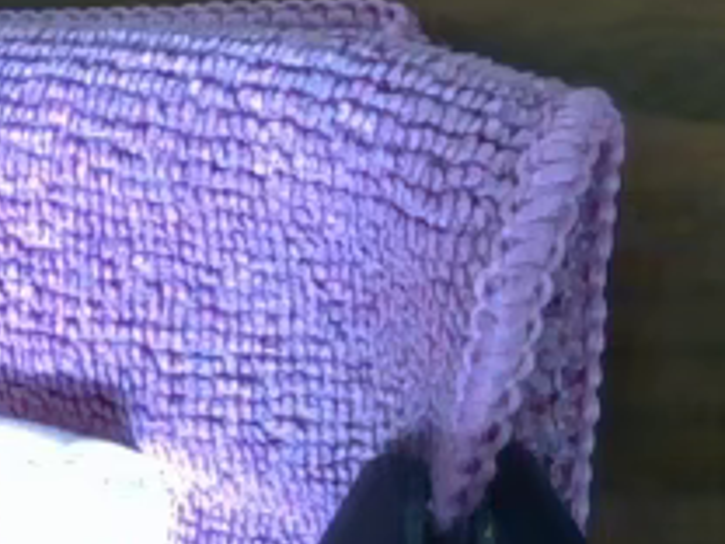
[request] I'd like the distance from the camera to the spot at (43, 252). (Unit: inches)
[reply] 4.2 in.
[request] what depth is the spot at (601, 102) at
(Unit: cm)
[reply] 8.9 cm.
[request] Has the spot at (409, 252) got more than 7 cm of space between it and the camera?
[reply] Yes.
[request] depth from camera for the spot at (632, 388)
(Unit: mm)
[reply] 102 mm.
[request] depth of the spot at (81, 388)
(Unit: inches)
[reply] 4.4 in.
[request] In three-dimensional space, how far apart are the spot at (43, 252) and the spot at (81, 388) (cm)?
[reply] 1.4 cm.
